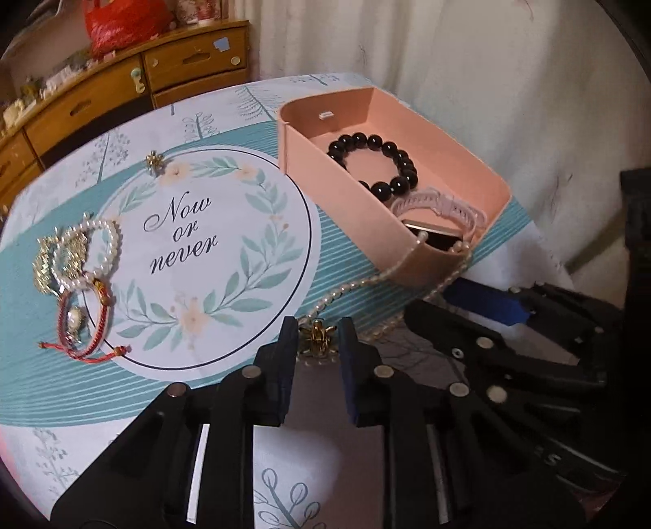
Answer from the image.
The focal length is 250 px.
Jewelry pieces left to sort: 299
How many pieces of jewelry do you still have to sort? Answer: 299 pieces
how far away is the pink box located at (322, 191) from the surface at (350, 429) Answer: Just about 15.1 cm.
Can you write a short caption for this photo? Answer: A robot gripper sorts jewelry on a table with a patterned cloth.
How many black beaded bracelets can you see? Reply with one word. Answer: One
the depth at the small gold brooch located at (155, 161)? Answer: Close to 18.3 cm.
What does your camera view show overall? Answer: Black gripper jaws are at a pearl strand that trails from an open pink box, with other jewelry lying on a blue and white printed tablecloth and wooden drawers in the background.
